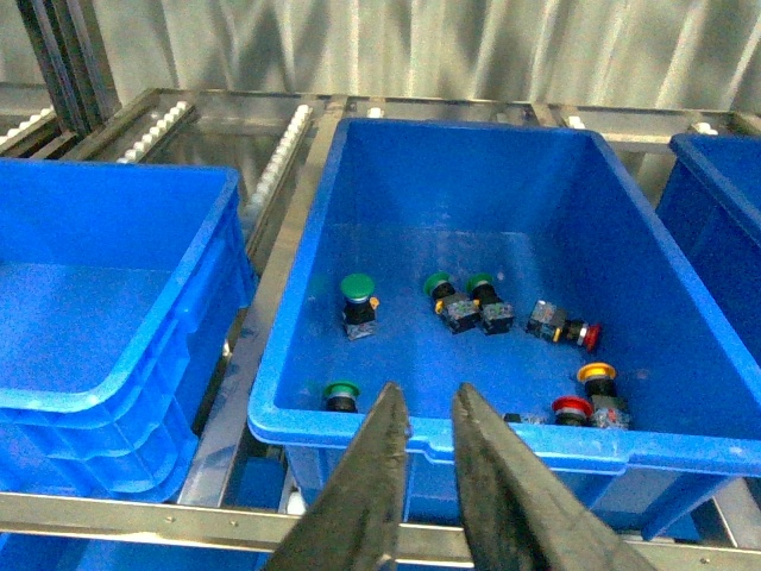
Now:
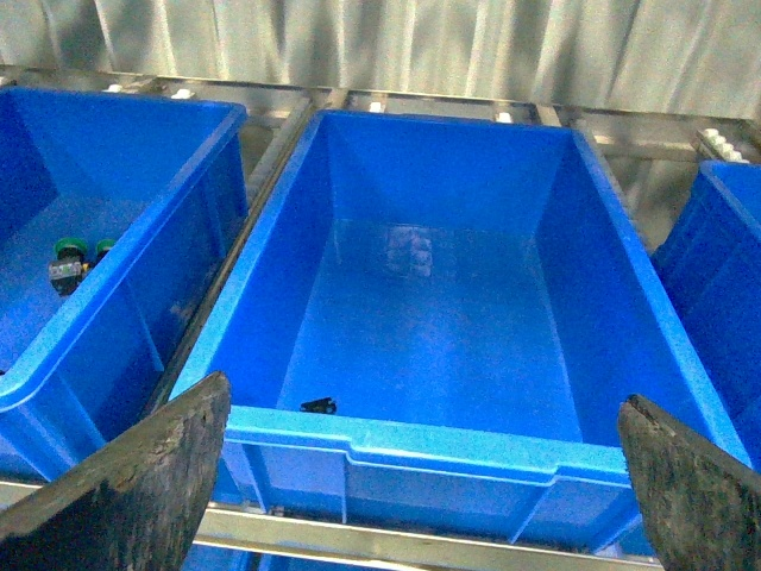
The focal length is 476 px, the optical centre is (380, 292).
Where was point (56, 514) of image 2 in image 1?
on the gripper
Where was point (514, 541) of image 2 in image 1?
hidden
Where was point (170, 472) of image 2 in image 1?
on the gripper
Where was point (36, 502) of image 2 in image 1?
on the gripper
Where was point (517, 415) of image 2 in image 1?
hidden
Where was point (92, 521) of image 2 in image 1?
on the gripper
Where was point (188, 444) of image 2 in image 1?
on the gripper
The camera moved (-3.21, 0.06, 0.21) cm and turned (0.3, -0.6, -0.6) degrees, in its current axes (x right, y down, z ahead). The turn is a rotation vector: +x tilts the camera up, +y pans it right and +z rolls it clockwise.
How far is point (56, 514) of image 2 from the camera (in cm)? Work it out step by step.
In image 1: it moves with the camera, so can't triangulate
Depth by eye ≈ 6.0 cm
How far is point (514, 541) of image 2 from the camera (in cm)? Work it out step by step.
In image 1: hidden, so can't triangulate
Depth by eye ≈ 36.9 cm
